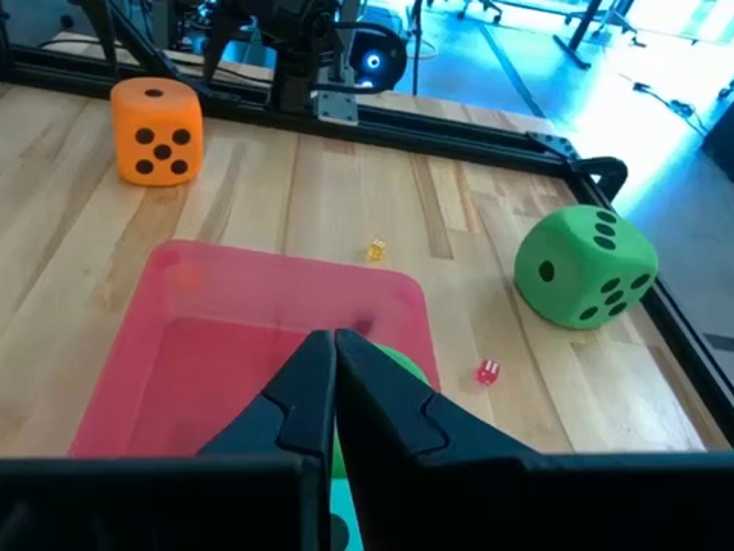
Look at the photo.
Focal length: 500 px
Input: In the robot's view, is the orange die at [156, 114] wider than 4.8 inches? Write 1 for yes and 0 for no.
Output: 0
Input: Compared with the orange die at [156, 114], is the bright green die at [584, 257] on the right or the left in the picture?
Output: Right.
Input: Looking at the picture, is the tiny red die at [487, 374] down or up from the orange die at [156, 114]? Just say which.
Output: Down.
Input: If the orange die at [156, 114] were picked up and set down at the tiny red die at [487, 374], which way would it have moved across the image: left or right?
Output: Right.
